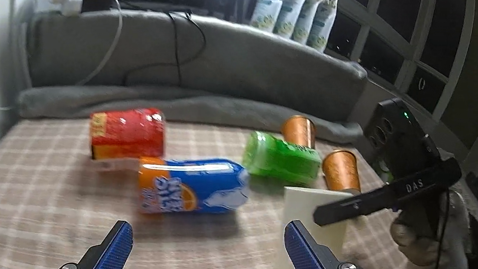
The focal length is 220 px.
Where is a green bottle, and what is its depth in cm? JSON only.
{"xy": [268, 155], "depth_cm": 30.8}
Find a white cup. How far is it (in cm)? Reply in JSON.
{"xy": [302, 200], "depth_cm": 18.6}
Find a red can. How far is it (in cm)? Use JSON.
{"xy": [119, 134], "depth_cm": 24.6}
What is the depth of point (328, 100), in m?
0.50
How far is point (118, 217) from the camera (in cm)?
23.6
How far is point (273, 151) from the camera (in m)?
0.31
